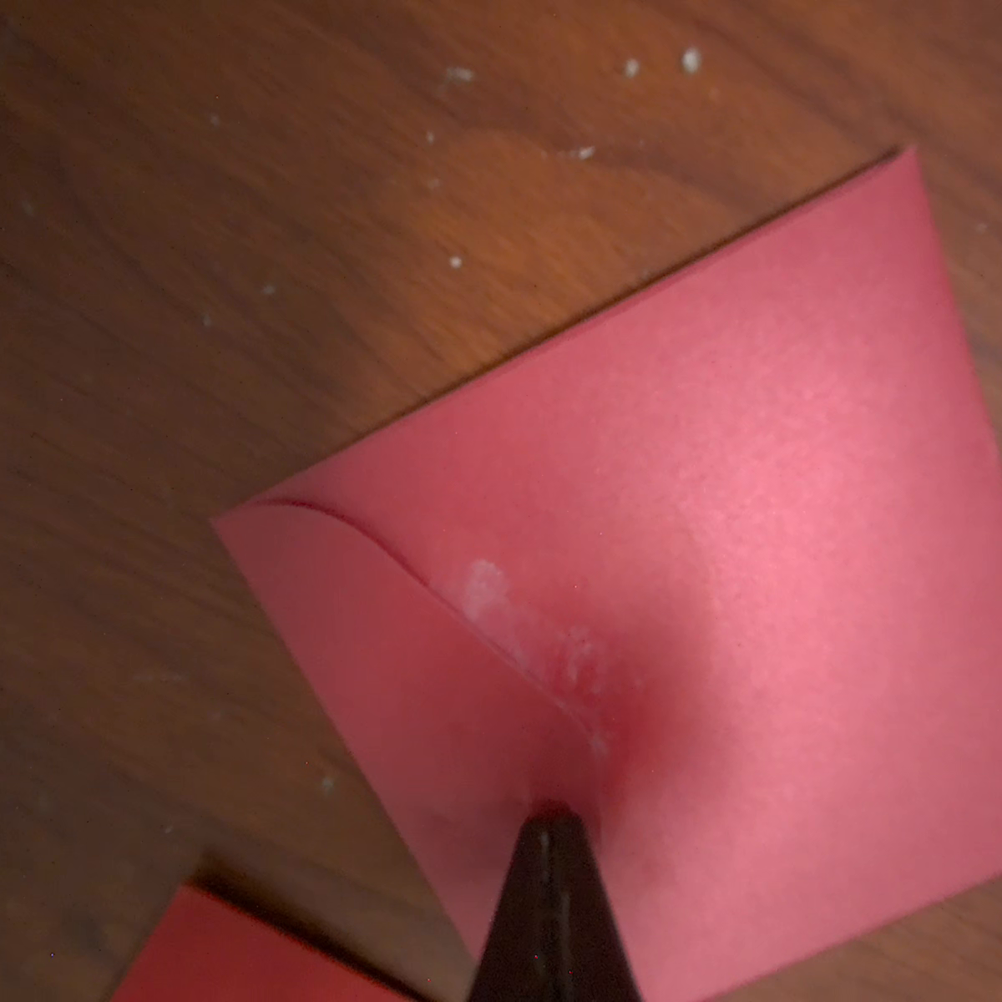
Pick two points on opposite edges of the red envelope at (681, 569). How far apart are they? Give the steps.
Real span: about 11.0 cm
Edges: (560, 333), (867, 930)
Apparent span = sqrt((867 - 560)^2 + (930 - 333)^2) = 671 px
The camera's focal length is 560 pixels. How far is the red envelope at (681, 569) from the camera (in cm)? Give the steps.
Depth = focal length * real span / apparent span = 560 * 11.0 / 671 = 9.2 cm
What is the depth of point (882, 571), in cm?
8.7
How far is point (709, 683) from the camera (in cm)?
9.0
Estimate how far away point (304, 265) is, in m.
0.080
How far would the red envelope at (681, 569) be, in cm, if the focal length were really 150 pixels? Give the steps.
Depth = focal length * real span / apparent span = 150 * 11.0 / 671 = 2.5 cm
